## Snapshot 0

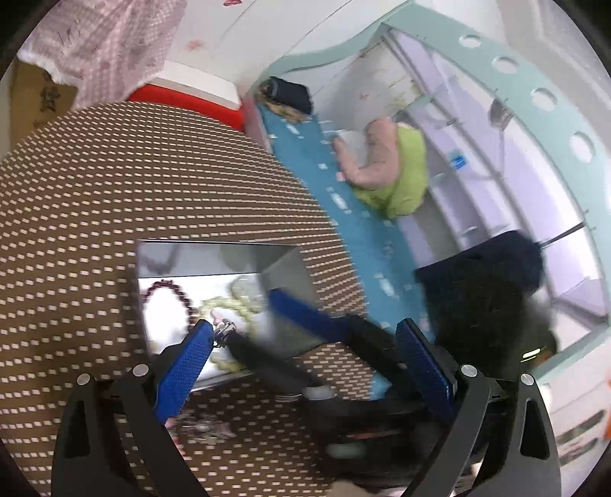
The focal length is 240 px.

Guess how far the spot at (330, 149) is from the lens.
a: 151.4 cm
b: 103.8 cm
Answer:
a
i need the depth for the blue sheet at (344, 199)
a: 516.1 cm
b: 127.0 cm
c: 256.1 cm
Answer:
b
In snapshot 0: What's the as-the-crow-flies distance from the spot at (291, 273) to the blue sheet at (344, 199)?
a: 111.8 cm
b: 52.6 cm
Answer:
a
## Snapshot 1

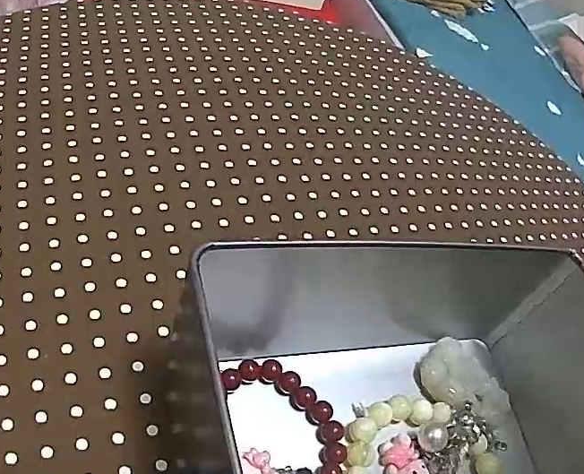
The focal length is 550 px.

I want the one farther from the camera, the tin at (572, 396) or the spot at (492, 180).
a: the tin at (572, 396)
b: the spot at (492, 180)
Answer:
b
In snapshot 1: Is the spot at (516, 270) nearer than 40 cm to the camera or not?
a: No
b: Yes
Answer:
b
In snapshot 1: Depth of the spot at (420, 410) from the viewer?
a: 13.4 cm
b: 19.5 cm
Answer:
b
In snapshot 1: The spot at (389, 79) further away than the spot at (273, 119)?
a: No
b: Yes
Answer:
b
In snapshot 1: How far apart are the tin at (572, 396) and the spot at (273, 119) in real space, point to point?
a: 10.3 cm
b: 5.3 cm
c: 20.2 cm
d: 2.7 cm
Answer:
c
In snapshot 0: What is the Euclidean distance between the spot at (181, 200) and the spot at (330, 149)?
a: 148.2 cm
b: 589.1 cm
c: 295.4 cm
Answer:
a
